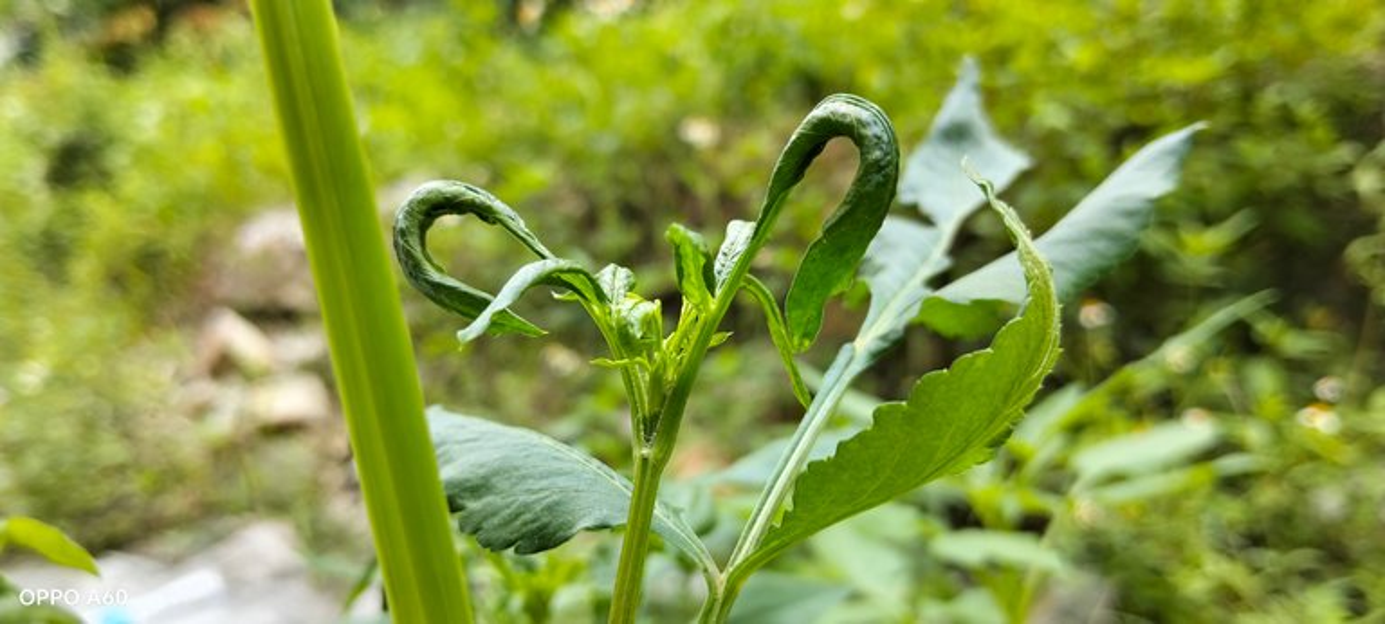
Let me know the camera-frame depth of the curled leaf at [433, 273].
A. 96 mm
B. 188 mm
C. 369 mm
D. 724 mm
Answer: B. 188 mm
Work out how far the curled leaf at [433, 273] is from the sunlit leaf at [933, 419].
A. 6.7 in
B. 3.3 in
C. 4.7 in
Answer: B. 3.3 in
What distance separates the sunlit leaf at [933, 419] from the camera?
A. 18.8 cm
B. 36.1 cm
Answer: A. 18.8 cm
